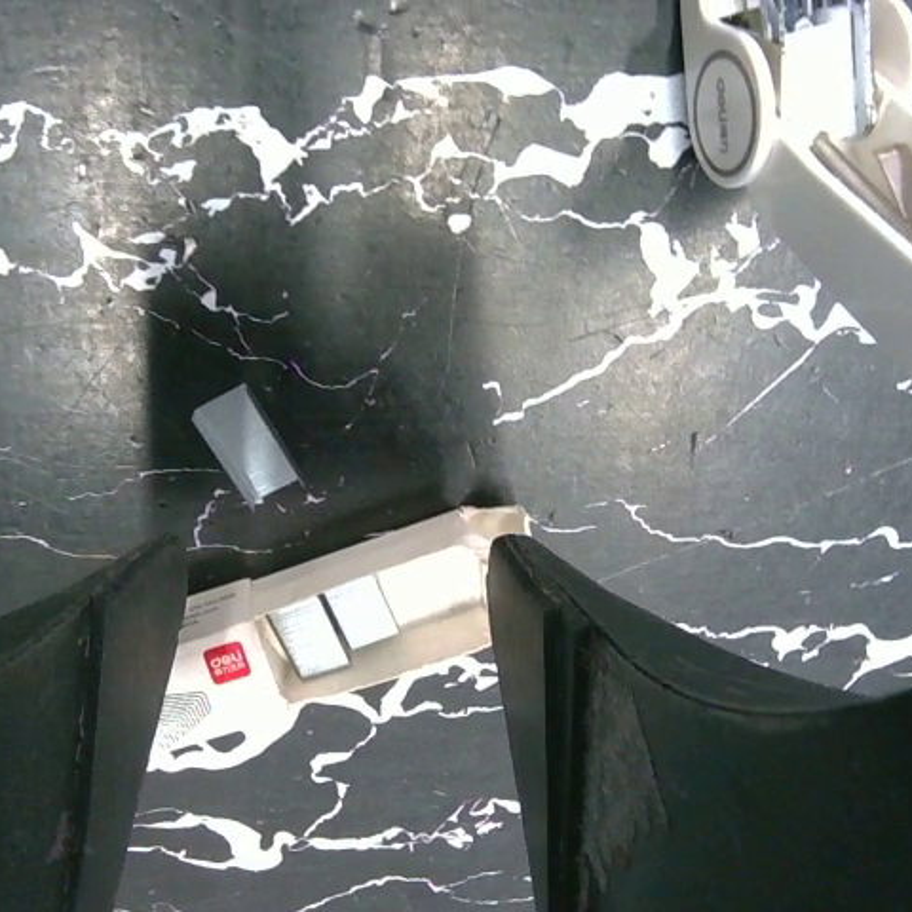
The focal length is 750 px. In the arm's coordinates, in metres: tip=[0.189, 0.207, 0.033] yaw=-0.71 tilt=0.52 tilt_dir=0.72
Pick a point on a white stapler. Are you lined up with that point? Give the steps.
White stapler: pixel (800, 86)
Where the gripper would land: (332, 504)
Gap right in the image ≈ 0.078 m
Gap up in the image ≈ 0.084 m
Image right, in the arm's axes = (cos(yaw), sin(yaw)) = (cos(-0.71), sin(-0.71)) = (0.758, -0.652)
Image up, in the arm's axes = (-sin(yaw), cos(yaw)) = (0.652, 0.758)
Move = gap right × image right + gap up × image up = 0.078 × (0.758, -0.652) + 0.084 × (0.652, 0.758) = (0.114, 0.013) m
Goal = tip + move = (0.189, 0.207) + (0.114, 0.013) = (0.303, 0.220) m
Distance to move = √(0.114² + 0.013²) = 0.115 m
Lined up (within 0.02 m)? 0.115 ≥ 0.02, so no
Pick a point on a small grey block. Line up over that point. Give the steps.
Small grey block: pixel (230, 422)
Where the gripper would land: (332, 504)
Gap right in the image ≈ -0.021 m
Gap up in the image ≈ 0.020 m
Image right, in the arm's axes = (cos(yaw), sin(yaw)) = (cos(-0.71), sin(-0.71)) = (0.758, -0.652)
Image up, in the arm's axes = (-sin(yaw), cos(yaw)) = (0.652, 0.758)
Move = gap right × image right + gap up × image up = -0.021 × (0.758, -0.652) + 0.020 × (0.652, 0.758) = (-0.003, 0.029) m
Goal = tip + move = (0.189, 0.207) + (-0.003, 0.029) = (0.186, 0.236) m
Distance to move = √((-0.003)² + 0.029²) = 0.029 m
Lined up before the move (within 0.02 m)? 0.029 ≥ 0.02, so no
